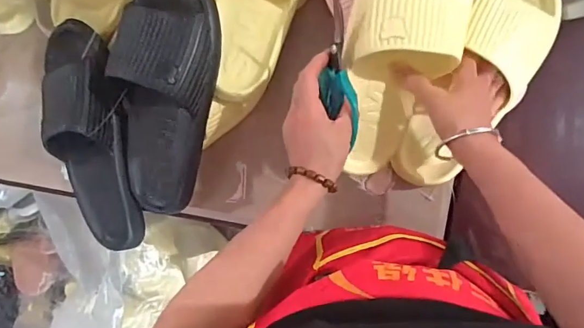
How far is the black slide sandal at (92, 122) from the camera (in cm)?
53.0
